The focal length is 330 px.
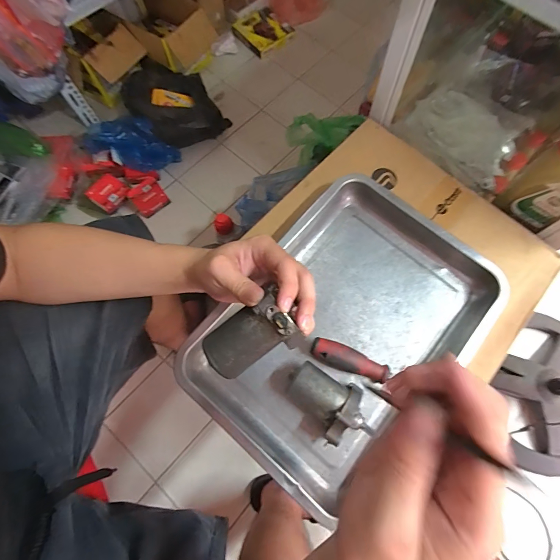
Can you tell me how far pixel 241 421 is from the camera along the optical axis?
1.409 ft

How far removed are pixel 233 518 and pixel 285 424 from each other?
528 mm

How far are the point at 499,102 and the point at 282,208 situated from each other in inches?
19.75

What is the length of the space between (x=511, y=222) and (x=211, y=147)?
0.937 meters

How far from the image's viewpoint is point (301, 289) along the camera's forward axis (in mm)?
309

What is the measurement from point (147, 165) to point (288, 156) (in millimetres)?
443

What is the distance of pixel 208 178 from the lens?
1.101m

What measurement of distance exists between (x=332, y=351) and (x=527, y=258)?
0.344 meters

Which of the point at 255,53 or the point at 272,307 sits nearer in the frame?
the point at 272,307

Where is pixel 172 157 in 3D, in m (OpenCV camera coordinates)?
(-0.322, -0.375, 1.025)

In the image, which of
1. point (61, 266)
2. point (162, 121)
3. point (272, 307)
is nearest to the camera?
point (272, 307)

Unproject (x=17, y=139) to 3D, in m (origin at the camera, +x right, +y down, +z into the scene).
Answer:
(-0.712, -0.389, 0.949)

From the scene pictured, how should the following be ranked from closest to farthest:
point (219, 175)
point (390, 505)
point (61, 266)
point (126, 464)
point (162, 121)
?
point (390, 505)
point (61, 266)
point (126, 464)
point (162, 121)
point (219, 175)

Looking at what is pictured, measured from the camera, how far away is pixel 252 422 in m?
0.438

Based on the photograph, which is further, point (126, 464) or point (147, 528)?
point (126, 464)

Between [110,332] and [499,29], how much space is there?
3.325 ft

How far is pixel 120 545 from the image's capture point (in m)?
0.407

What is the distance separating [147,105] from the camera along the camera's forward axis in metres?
0.997

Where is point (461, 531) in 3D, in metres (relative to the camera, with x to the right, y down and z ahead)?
(0.086, 0.117, 0.156)

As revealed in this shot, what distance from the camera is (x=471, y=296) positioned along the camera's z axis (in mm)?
474

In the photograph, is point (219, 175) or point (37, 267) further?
point (219, 175)

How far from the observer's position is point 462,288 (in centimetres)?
47.9

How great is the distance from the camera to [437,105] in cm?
63.4
